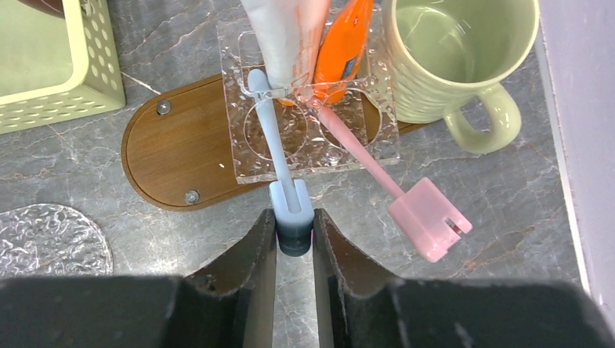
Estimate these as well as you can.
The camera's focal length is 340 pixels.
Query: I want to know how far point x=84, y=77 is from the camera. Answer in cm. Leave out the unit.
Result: 22.0
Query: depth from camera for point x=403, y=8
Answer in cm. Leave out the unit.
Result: 27.8
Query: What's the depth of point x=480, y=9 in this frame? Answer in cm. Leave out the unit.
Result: 24.4
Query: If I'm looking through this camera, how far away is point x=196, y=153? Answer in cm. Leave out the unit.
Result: 27.7
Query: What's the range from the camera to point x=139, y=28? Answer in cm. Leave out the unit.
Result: 30.6
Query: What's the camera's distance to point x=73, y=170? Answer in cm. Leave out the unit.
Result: 29.6
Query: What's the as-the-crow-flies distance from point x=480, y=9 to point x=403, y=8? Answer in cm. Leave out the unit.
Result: 5.9
